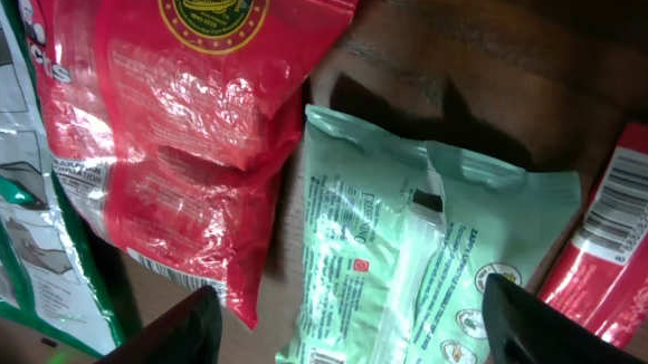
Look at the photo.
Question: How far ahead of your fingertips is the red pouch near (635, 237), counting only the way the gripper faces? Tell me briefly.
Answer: The approach-axis offset between the TCP and the red pouch near (635, 237) is 0.6in.

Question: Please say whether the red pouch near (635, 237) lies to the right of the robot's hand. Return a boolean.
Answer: True

